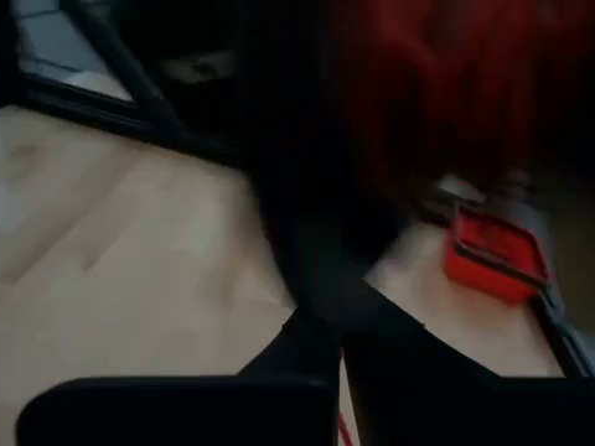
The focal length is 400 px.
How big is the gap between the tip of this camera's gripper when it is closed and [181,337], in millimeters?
251

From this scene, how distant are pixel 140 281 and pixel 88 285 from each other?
0.042m

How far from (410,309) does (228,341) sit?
0.195m

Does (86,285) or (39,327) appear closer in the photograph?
(39,327)

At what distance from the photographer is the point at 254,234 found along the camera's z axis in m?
0.450

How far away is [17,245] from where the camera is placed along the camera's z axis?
35.5 centimetres

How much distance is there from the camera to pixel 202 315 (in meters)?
0.347

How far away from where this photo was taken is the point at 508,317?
447mm

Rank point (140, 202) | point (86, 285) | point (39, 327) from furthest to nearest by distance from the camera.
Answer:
point (140, 202) → point (86, 285) → point (39, 327)

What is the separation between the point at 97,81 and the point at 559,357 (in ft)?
2.423

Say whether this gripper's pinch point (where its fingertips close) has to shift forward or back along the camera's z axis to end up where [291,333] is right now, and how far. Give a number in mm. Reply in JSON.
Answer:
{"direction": "back", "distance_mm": 39}

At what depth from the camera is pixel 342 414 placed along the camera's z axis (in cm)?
30.7

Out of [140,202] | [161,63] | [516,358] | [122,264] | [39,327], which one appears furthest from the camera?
[140,202]

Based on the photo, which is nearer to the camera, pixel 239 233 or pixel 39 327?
pixel 39 327

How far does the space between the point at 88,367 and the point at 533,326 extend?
1.453 feet

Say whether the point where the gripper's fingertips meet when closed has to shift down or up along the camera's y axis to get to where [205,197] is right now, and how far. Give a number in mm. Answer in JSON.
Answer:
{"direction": "up", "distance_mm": 49}

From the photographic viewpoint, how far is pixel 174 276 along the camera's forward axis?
373 millimetres

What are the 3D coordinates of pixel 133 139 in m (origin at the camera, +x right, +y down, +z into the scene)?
(-0.222, -0.113, 0.544)

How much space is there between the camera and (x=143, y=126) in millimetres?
547

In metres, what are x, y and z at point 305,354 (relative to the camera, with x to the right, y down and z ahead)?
(0.001, 0.021, 0.062)

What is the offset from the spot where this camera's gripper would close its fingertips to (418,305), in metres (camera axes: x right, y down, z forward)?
(0.117, 0.069, 0.318)

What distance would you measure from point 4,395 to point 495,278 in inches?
18.05

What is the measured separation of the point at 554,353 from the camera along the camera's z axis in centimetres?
41.5

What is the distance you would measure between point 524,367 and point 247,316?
279 millimetres

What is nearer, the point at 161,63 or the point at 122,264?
the point at 161,63

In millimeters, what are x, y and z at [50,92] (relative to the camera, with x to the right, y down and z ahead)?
(-345, -182, 560)

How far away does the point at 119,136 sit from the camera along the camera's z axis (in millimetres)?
542
